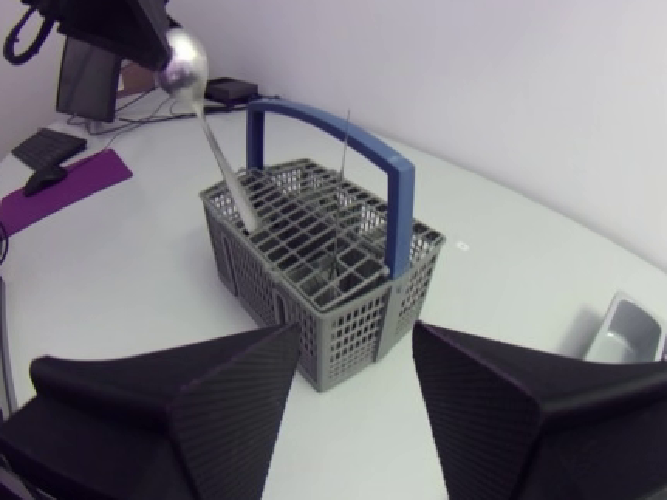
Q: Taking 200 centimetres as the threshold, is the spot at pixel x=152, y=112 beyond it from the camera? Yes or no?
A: No
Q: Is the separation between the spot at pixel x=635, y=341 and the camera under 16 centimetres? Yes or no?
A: No
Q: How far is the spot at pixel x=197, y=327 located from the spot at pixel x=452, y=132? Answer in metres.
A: 0.65 metres
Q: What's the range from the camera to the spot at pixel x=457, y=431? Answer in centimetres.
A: 8 centimetres
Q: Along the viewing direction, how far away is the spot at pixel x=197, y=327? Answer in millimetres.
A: 367 millimetres
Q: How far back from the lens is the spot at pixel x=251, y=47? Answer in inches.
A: 43 inches
